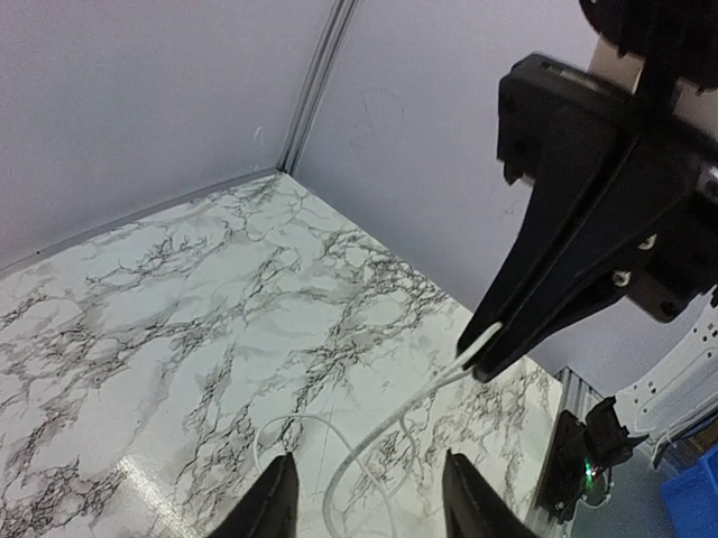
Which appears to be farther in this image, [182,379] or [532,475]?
[532,475]

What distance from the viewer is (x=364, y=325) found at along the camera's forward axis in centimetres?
54.2

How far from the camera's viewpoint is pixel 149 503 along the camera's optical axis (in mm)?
270

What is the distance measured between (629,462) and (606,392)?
0.509 feet

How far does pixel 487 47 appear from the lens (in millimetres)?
512

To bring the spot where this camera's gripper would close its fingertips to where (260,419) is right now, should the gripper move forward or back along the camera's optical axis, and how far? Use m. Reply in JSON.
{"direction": "forward", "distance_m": 0.290}

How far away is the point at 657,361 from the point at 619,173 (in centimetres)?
70.4

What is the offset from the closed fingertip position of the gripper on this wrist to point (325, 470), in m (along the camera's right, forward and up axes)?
(-0.044, 0.274, -0.153)

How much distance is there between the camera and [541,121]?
109mm

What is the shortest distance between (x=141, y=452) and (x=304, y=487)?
0.556 ft

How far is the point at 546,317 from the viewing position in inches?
3.41

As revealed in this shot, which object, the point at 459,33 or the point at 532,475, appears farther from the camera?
the point at 459,33

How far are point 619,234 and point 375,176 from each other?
26.44 inches

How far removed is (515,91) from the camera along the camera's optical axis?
0.355ft

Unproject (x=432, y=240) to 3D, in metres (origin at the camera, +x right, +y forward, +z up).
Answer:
(0.127, 0.714, 0.069)

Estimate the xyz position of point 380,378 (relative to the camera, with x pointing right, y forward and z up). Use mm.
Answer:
(20, 486, -133)

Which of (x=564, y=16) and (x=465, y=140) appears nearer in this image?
(x=564, y=16)

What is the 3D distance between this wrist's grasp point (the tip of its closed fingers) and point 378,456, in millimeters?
345

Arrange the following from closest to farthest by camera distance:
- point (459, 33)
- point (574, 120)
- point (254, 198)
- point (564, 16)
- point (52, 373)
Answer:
point (574, 120) → point (52, 373) → point (564, 16) → point (459, 33) → point (254, 198)

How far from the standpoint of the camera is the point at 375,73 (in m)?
0.63

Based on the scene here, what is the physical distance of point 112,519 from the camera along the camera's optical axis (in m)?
0.24

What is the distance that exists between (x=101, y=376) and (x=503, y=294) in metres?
0.42

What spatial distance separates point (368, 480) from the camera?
376mm

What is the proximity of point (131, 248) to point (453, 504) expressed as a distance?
0.54m

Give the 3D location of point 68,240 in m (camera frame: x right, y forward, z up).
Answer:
(-0.432, 0.433, 0.053)

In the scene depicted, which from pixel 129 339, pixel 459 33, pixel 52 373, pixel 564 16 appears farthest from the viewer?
pixel 459 33

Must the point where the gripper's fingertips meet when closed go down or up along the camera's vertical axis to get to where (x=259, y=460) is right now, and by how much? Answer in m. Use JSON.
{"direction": "down", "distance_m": 0.136}
